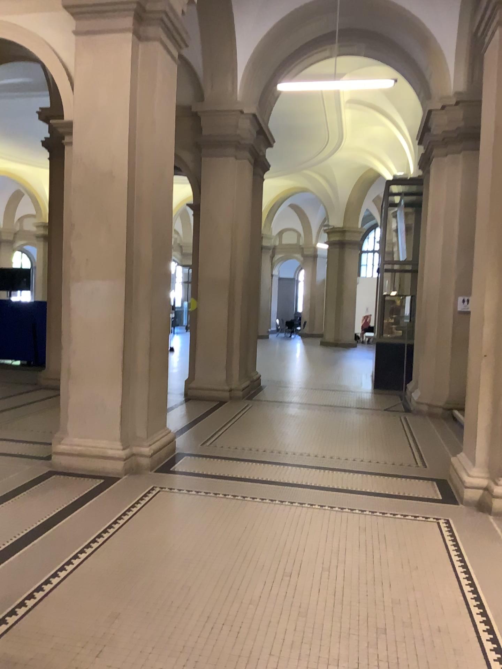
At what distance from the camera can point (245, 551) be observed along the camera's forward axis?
139 inches

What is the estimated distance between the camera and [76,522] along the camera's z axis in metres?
3.84

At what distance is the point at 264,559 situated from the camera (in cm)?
342

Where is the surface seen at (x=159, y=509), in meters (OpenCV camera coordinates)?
(-0.68, 1.36, 4.15)

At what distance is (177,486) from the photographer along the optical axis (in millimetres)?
4656

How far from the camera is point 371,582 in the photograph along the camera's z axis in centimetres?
319

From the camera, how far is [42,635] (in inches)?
101

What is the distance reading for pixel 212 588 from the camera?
3.06 metres

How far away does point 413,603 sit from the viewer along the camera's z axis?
118 inches

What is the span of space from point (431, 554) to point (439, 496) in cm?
117

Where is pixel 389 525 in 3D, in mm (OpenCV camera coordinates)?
(1017, 1444, 4055)

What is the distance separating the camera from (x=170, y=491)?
14.9ft

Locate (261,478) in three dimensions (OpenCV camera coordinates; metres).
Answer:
(0.10, 1.33, 4.89)

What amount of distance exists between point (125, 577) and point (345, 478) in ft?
7.80
